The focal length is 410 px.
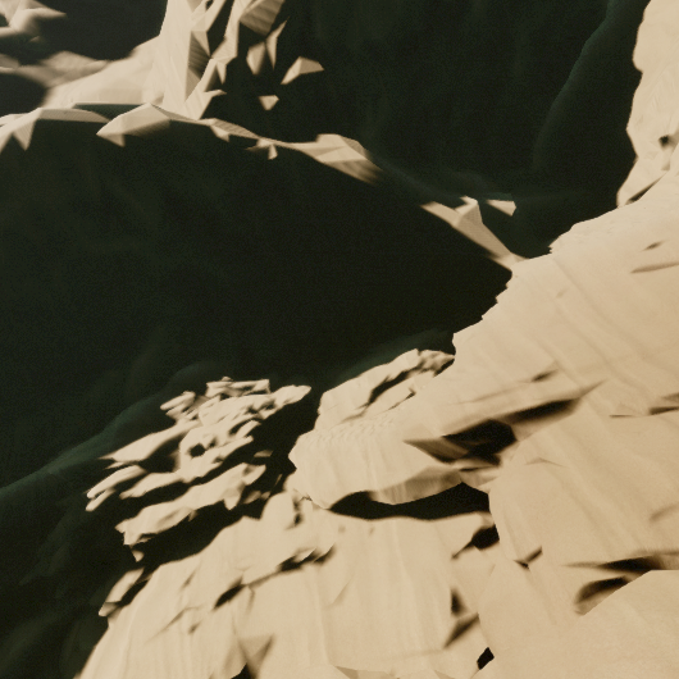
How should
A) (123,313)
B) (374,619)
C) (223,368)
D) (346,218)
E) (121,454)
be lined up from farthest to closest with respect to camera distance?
(123,313) > (346,218) > (223,368) > (121,454) > (374,619)

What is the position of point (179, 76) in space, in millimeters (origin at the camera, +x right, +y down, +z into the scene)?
(-7704, -12687, 21041)

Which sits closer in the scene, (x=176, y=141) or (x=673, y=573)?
(x=673, y=573)

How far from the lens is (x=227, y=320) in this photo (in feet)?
62.0

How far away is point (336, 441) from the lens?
39.6ft

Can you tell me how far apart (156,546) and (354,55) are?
22.7 m

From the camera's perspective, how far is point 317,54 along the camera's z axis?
1947 cm

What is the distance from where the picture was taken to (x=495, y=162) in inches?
897

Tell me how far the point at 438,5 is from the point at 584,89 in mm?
8517

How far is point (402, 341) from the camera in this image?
15954mm

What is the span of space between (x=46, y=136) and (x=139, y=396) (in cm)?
1037

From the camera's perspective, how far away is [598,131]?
743 inches

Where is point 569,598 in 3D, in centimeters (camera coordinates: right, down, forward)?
(410, 463, 689)

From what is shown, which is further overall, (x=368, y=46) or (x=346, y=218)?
(x=368, y=46)

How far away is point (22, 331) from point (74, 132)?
8.35m

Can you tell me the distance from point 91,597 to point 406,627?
9.14 m

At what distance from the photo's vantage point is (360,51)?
21.5 metres

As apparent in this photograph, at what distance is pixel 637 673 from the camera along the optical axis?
3.27m

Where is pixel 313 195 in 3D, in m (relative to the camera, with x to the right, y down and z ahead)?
(-1.11, -6.19, 18.30)

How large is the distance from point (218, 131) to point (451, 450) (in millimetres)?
16327

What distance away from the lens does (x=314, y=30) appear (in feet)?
66.0

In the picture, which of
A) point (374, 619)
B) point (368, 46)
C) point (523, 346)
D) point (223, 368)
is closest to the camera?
point (374, 619)
